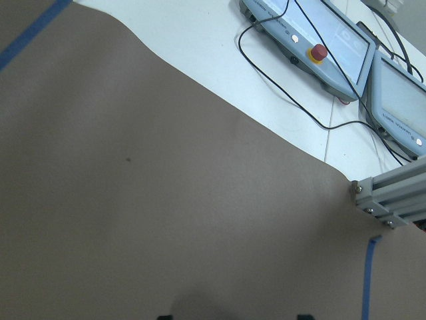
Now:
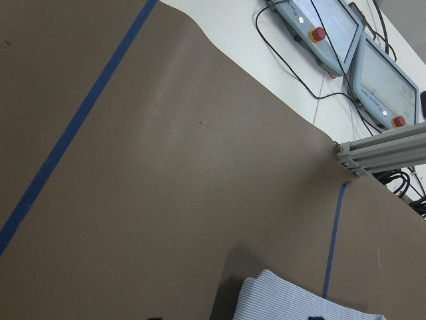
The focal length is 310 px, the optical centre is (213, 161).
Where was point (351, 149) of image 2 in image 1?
[374, 187]
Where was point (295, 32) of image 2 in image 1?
[289, 53]
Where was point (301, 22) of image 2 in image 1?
[296, 41]
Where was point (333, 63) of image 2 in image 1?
[342, 85]
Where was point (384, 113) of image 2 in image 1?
[418, 141]
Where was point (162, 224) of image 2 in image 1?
out of view
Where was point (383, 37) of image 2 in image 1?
[403, 57]
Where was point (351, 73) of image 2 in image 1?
[368, 97]
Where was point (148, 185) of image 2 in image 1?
[16, 264]
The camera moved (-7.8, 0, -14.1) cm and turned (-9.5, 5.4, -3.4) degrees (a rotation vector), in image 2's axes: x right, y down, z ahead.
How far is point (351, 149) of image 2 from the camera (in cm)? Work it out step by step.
Same point in image 1: (374, 187)
Lens distortion: small
Without the rotation = (374, 187) rotated by (9.5, -5.4, 3.4) degrees = (338, 144)
Parallax in x = 338 − 351 = -13 px
Pixels from centre = 338 − 213 = 125 px
Depth = (focal length × move right − pixels from centre × move ahead) ÷ parallax = (310 × (-7.8) − 125 × (-14.1)) ÷ (-13) = (-2418 − (-1762.5)) ÷ (-13) = -655.5 ÷ (-13) = 50.4 cm
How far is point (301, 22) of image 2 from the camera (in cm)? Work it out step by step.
Same point in image 1: (296, 41)
Lens distortion: small
Without the rotation = (296, 41) rotated by (9.5, -5.4, 3.4) degrees = (280, -14)
Parallax in y = -14 − 22 = -36 px
Pixels from centre = -14 − 161 = -175 px
Depth = (focal length × move down − pixels from centre × move ahead) ÷ parallax = (310 × 0 − (-175) × (-14.1)) ÷ (-36) = (0 − 2467.5) ÷ (-36) = -2467.5 ÷ (-36) = 68.5 cm
